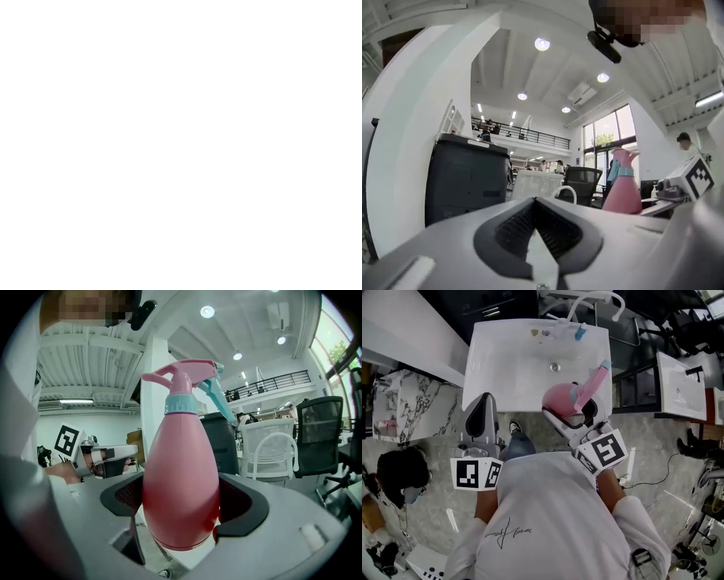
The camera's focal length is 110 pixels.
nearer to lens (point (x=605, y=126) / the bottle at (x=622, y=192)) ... The bottle at (x=622, y=192).
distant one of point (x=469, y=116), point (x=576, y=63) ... Point (x=576, y=63).
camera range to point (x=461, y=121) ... 2.00 meters.
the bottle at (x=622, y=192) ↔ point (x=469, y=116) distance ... 3.66 meters.
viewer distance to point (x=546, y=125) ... 6.79 meters.
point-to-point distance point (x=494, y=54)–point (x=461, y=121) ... 3.79 meters.
